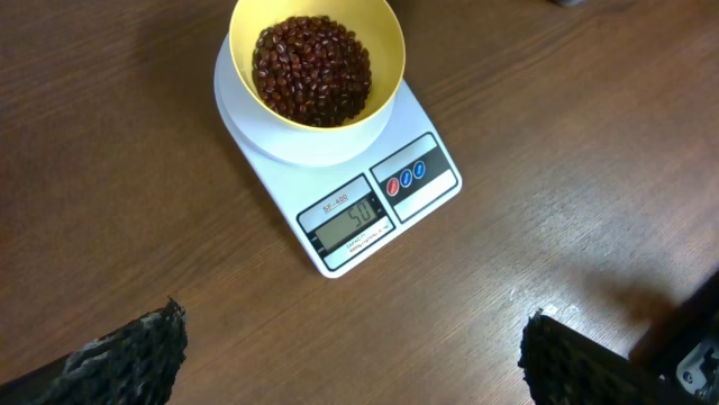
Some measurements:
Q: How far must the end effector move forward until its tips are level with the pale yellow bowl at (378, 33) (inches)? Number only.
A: 9.3
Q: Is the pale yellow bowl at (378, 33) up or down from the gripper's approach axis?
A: up
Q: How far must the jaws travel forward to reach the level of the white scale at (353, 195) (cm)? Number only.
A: 20.6
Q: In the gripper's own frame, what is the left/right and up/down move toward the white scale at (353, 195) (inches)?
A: left by 0.2 and down by 2.2
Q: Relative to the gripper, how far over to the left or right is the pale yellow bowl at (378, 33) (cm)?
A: right by 1.4
